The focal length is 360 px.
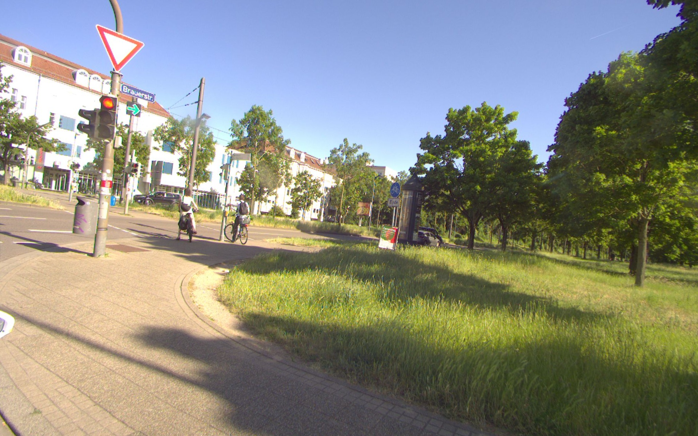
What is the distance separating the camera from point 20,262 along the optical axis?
6.23 meters

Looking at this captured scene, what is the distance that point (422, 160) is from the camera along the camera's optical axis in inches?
1010

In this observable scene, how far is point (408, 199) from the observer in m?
25.7

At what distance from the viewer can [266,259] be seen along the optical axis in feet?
29.7

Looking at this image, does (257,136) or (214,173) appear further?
(214,173)

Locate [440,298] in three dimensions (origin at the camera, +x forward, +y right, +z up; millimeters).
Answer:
(5843, 1464, -1103)

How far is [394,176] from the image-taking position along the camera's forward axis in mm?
41834

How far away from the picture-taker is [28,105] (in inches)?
1731

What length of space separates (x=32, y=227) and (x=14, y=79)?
47.3m

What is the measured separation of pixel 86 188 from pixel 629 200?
199 feet

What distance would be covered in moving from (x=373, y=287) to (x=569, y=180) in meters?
12.9

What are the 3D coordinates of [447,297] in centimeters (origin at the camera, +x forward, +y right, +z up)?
(626, 168, -116)

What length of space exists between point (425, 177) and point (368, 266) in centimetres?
2200

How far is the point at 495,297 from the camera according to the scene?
318 inches

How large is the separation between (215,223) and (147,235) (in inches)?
398

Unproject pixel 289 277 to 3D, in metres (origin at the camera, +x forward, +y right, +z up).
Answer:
(7.03, -1.19, -0.93)

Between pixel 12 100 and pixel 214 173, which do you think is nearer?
pixel 12 100

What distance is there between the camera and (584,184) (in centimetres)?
1429

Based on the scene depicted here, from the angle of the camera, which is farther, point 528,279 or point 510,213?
point 510,213

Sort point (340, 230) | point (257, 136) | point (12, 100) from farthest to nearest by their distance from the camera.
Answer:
point (12, 100) → point (340, 230) → point (257, 136)

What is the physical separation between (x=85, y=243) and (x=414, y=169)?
21001 millimetres

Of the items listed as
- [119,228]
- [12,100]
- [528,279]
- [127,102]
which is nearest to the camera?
[127,102]

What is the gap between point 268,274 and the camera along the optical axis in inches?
301
